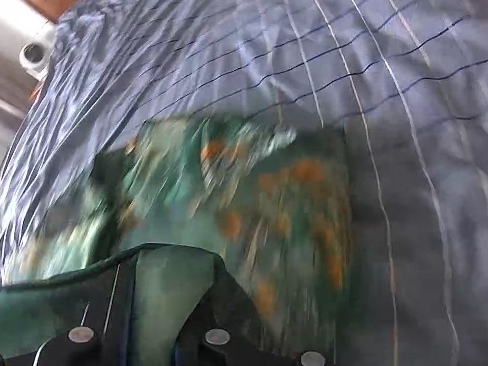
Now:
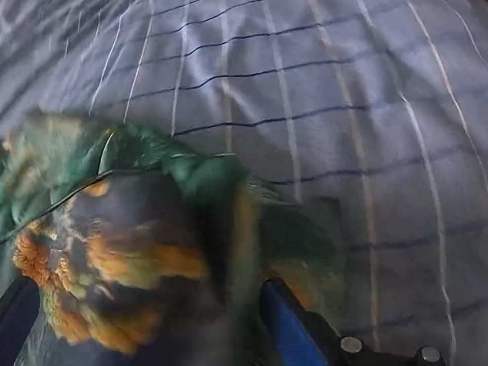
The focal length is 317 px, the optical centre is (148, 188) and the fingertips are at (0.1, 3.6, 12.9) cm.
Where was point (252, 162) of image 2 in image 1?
[295, 123]
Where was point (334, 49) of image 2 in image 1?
[337, 39]
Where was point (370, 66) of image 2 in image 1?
[360, 43]
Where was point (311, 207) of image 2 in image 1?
[323, 135]
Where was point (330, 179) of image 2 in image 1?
[340, 121]
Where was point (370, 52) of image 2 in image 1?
[360, 33]
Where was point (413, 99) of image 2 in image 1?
[390, 57]
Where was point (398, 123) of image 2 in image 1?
[380, 75]
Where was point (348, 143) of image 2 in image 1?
[351, 97]
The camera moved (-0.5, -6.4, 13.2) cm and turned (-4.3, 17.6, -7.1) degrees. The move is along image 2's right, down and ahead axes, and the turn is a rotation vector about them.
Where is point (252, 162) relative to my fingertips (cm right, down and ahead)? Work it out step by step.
In image 1: (295, 123)
Lens distortion: too large to triangulate
Depth by eye ≈ 21.4 cm
Right of the camera ≈ 7.4 cm
Down from the camera ≈ -1.8 cm
Offset = (right, down, depth) − fingertips = (7.4, -1.8, 21.4) − (0.1, 3.6, 12.9) = (7.3, -5.4, 8.5) cm
Would the fingertips close on that exact spot? no
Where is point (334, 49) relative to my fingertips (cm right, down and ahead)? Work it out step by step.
In image 1: (337, 39)
Lens distortion: too large to triangulate
Depth by eye ≈ 21.1 cm
Right of the camera ≈ 15.5 cm
Down from the camera ≈ -11.6 cm
Offset = (right, down, depth) − fingertips = (15.5, -11.6, 21.1) − (0.1, 3.6, 12.9) = (15.4, -15.2, 8.2) cm
Would the fingertips close on that exact spot? no
